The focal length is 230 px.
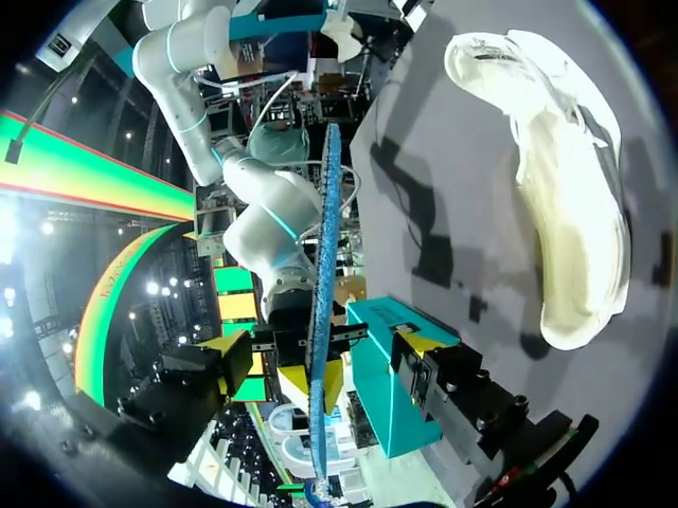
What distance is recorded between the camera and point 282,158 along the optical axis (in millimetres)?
1838

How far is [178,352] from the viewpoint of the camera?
6.2 cm

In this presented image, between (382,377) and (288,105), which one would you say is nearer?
(382,377)

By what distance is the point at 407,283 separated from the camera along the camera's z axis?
0.554 metres

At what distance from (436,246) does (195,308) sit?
7.029m

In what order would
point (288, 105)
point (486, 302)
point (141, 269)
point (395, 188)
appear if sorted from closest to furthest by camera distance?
point (486, 302), point (395, 188), point (288, 105), point (141, 269)

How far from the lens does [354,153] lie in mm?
866

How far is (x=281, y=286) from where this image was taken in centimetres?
29.6

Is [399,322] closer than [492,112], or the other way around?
[492,112]

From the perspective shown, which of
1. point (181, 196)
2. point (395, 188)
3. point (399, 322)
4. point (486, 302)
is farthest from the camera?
point (181, 196)

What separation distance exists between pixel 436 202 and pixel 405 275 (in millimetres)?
237

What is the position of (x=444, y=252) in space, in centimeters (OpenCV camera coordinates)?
(21.0, -0.2, 38.4)

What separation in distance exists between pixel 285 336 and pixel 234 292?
6.350 m

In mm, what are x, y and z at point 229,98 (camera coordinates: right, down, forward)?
(-1208, -1822, 1976)

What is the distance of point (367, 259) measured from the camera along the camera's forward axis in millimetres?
902

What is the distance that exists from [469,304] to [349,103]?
2801mm

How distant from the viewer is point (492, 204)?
0.811ft

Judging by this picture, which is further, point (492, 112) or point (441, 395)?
point (492, 112)

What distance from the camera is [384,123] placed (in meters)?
0.539

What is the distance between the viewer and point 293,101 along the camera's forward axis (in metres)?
2.289

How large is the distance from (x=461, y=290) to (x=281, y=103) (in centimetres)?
283.8

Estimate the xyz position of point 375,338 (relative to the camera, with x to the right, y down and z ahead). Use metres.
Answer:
(0.085, 0.165, 0.409)

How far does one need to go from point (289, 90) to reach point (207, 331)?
21.741 ft
